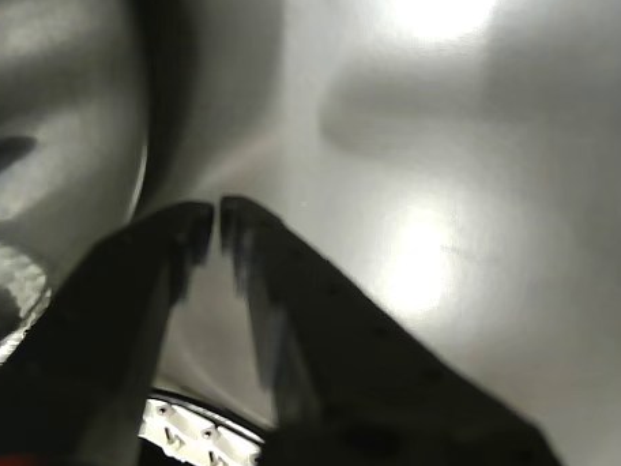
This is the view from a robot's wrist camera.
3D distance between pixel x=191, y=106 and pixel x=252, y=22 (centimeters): 4
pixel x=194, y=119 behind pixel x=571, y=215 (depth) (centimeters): 4
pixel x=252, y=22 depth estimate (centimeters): 14
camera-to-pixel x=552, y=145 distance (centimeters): 12
